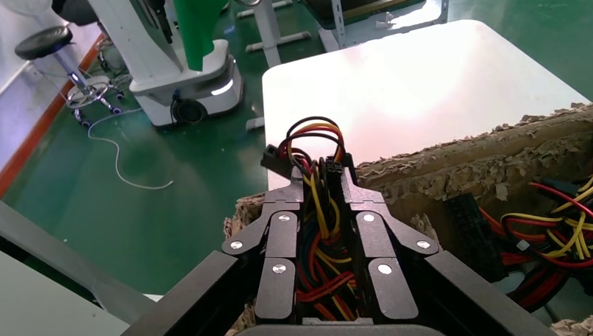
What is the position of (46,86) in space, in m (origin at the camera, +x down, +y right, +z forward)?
(-0.706, -2.169, 2.784)

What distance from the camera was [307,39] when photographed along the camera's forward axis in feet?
8.607

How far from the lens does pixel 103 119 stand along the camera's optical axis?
272.9 cm

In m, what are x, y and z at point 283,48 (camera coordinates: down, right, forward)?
(-0.981, -0.105, 2.646)

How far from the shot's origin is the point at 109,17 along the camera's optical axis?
163.3 centimetres

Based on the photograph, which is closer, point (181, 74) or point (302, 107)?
point (302, 107)

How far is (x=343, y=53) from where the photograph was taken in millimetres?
858

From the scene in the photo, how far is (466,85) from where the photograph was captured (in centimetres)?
66.4

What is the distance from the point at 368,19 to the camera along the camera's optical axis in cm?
160.8

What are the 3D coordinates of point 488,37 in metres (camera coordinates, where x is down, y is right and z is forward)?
(-0.311, 0.461, 0.763)

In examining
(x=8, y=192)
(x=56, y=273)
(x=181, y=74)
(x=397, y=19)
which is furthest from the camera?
(x=8, y=192)

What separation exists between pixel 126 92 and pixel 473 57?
117.66 inches

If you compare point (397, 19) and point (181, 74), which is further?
point (181, 74)

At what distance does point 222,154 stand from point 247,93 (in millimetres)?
602

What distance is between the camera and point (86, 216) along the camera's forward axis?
6.195 feet

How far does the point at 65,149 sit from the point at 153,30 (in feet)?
5.018

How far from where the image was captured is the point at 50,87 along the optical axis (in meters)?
2.824

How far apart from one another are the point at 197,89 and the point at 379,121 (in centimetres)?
160.7

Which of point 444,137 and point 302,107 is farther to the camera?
point 302,107

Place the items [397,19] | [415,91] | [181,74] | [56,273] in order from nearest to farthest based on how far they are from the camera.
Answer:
[56,273] → [415,91] → [397,19] → [181,74]

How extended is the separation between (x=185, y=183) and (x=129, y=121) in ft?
3.682

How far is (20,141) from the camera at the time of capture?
249.7 cm

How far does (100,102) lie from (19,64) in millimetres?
612
